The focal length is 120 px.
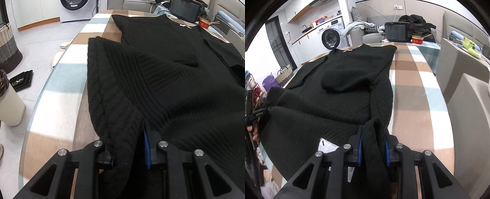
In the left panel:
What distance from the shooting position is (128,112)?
0.114 meters

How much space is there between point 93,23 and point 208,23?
1113 millimetres

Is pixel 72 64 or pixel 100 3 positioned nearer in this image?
pixel 72 64

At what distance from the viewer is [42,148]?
0.116 metres

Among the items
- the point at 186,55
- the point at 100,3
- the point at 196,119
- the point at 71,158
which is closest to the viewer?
the point at 71,158

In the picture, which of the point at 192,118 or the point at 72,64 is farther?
the point at 72,64

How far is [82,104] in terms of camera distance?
0.157 meters

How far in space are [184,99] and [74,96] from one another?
0.525 ft

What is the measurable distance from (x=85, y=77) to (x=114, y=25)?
23.8cm

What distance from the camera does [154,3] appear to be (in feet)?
3.736

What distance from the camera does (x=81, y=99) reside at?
0.533ft

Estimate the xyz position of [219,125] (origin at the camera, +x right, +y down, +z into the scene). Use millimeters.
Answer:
(138, 40, 126)

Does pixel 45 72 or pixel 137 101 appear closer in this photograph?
pixel 137 101

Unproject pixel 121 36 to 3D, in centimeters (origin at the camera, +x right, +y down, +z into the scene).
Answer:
(-0.4, -14.9, 25.3)

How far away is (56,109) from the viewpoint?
0.489ft

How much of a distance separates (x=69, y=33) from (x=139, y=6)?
3.360 feet

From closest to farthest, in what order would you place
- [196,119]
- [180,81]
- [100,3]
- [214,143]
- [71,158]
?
[71,158] → [214,143] → [196,119] → [180,81] → [100,3]

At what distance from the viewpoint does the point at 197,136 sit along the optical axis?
0.121 metres

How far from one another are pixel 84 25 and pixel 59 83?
179.7 cm

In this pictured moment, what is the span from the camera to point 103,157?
75 mm

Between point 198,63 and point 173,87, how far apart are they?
0.391 ft

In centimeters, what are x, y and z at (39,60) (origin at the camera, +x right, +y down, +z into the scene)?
(-92.0, -39.8, 100.7)

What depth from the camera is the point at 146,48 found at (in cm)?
23.3
